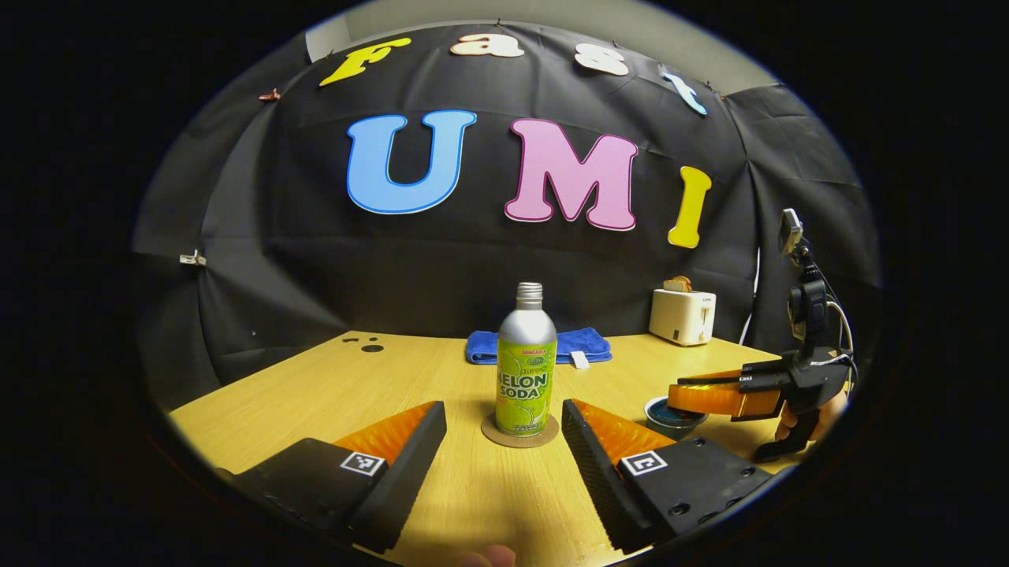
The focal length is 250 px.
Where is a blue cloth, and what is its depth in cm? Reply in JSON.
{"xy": [583, 339], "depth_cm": 54.5}
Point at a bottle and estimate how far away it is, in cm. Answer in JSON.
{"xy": [526, 333], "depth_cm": 22.5}
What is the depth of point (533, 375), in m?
0.23
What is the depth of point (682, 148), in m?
0.55
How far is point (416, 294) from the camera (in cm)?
56.1
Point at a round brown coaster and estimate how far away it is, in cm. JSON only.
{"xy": [506, 439], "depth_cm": 22.9}
